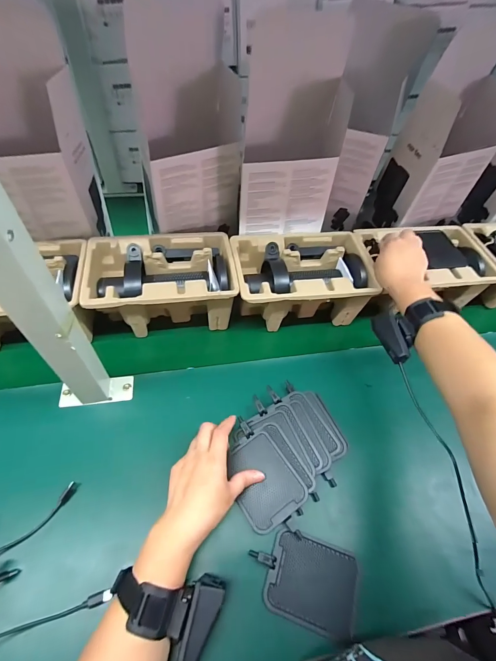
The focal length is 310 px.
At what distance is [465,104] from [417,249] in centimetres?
37.2

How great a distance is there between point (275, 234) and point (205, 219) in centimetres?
12.4

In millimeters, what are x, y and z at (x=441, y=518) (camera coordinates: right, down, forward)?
(240, 234, 391)

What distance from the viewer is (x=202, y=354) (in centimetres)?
57.0

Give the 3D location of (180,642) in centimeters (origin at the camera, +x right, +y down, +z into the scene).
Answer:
(-6.2, 28.2, 27.5)

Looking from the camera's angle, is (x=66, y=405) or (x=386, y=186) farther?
(x=386, y=186)

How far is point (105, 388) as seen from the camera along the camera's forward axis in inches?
16.82

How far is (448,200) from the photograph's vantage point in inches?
24.30

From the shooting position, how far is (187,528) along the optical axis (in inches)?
12.43

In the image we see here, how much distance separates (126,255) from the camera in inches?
19.69

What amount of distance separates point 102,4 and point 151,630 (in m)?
0.889

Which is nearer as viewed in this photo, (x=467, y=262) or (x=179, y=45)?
(x=179, y=45)

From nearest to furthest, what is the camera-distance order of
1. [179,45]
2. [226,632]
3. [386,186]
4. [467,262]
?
[226,632]
[179,45]
[467,262]
[386,186]

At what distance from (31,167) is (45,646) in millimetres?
544

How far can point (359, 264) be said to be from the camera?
20.79 inches

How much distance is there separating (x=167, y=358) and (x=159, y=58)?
0.460m

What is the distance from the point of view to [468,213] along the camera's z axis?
2.259 feet

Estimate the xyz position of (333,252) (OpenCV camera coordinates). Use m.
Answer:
(0.146, -0.137, 0.541)

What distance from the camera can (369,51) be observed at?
0.573 m

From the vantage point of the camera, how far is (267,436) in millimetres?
416

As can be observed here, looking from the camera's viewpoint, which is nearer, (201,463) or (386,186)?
(201,463)

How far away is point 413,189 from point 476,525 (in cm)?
52.2

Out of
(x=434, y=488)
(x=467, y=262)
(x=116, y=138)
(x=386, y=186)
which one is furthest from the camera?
(x=116, y=138)
